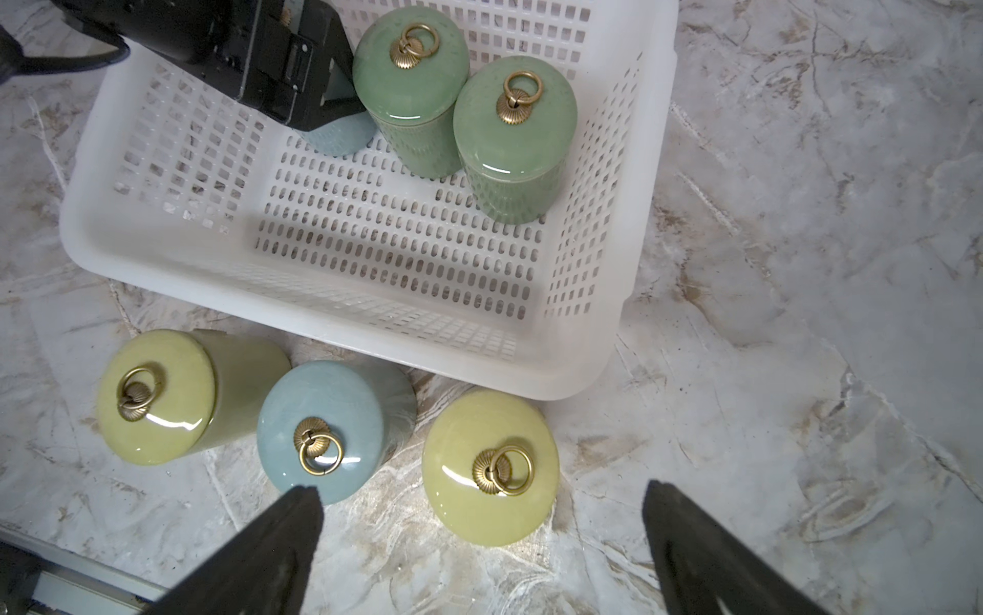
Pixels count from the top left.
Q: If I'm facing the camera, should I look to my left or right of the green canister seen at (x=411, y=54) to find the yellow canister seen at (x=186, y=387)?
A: right
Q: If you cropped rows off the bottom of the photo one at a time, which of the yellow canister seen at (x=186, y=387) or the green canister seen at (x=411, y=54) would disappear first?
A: the yellow canister
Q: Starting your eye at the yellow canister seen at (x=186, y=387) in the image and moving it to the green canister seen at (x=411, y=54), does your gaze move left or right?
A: right
